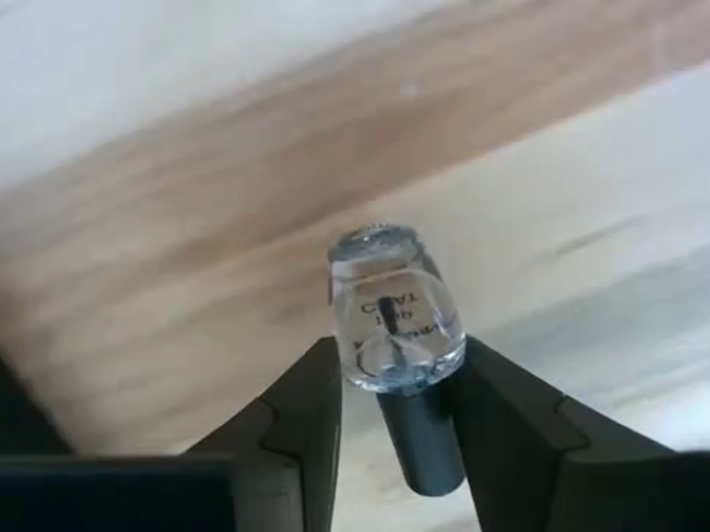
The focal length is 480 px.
camera to the point at column 102, row 50 distance pls
Report lengths in inches. Answer in a sentence.
Answer:
It's roughly 4.3 inches from the lens.
how much farther is the point at column 636, row 194 compared to the dark cap at column 422, row 445
Report lengths in inches. Tell me briefly.
Answer:
About 0.9 inches.
Depth reading at the point at column 14, row 90 (inches)? Answer in a sentence.
Answer:
It's roughly 4.4 inches from the lens.
Say whether the point at column 142, row 386 is located less than 8.3 inches from the camera that shot this. (yes/no)
Answer:
Yes.
